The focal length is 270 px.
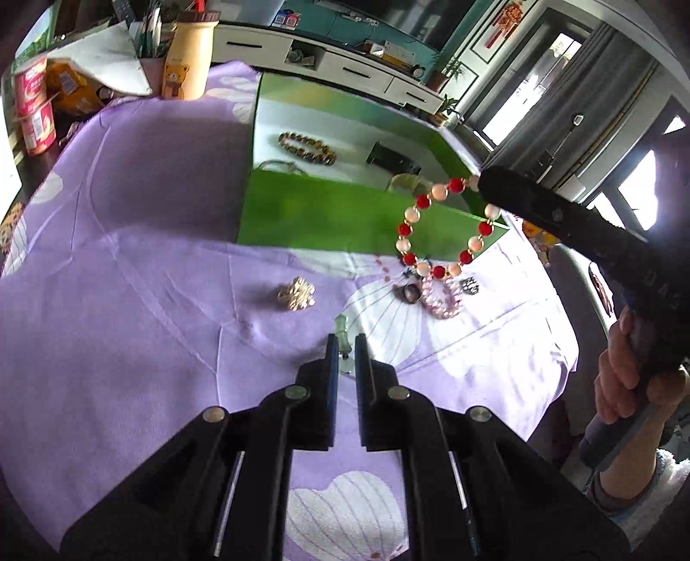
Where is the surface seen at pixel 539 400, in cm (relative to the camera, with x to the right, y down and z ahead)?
(24.5, 16.0, 23.8)

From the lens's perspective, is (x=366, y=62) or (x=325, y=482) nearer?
(x=325, y=482)

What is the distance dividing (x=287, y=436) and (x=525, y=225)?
1707mm

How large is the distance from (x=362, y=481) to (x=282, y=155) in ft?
1.017

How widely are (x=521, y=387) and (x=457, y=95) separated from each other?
2.906 meters

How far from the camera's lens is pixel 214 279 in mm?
167

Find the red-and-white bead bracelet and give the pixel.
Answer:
(446, 225)

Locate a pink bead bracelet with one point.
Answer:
(441, 297)

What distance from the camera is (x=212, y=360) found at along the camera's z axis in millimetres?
141

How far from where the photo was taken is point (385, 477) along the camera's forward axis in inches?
5.48

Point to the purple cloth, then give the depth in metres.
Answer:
[129, 281], 0.136 metres

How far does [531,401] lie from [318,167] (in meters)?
0.377

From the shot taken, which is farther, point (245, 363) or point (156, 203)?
point (156, 203)

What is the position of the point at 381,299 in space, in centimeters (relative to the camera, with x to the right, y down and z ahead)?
(3.1, 2.2, 22.3)

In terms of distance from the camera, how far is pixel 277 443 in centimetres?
5.7

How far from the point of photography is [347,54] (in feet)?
4.528

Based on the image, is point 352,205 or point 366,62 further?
point 366,62

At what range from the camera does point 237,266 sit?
7.09 inches

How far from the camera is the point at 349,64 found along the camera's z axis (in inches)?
57.15

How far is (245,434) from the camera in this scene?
0.066 meters
